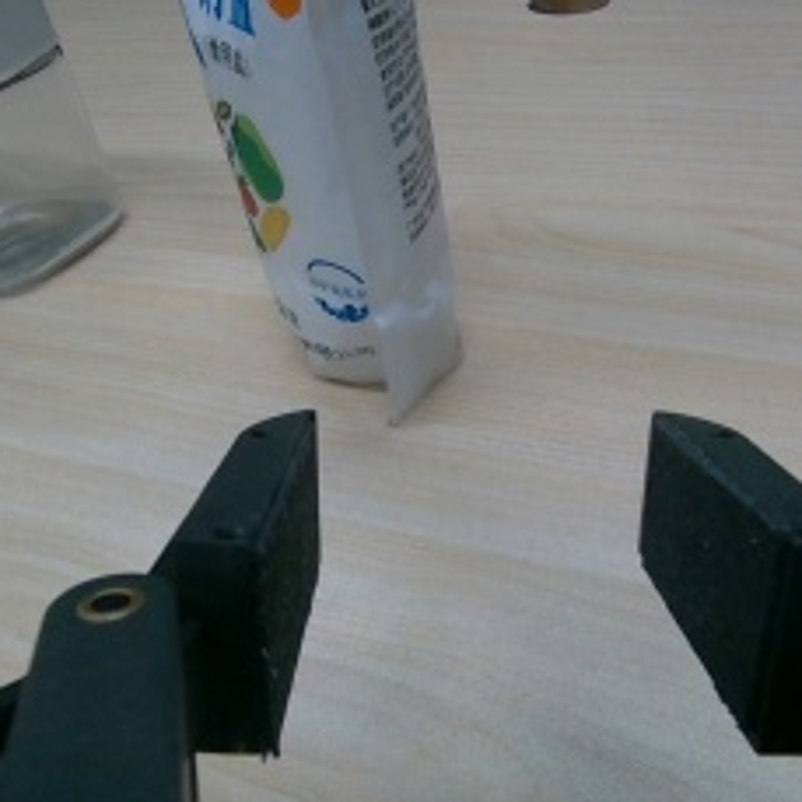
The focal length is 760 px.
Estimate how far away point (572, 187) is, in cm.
29.0
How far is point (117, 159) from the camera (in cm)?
35.2
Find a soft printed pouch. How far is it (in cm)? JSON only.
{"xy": [323, 183], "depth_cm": 15.5}
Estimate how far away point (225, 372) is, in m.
0.227
